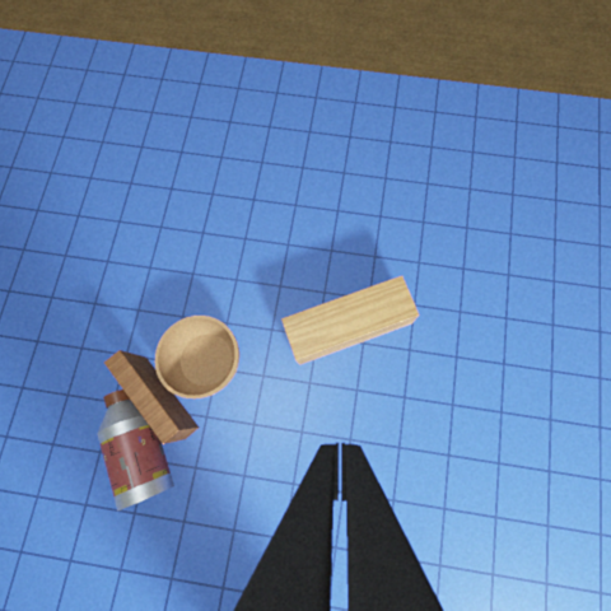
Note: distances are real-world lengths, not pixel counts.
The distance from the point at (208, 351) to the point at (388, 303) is 23 cm.
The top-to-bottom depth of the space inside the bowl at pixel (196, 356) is 4 cm.
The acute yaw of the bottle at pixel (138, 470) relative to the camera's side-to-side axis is 68°.
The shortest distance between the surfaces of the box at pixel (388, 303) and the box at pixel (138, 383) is 14 cm.
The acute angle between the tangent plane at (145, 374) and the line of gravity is 1°.
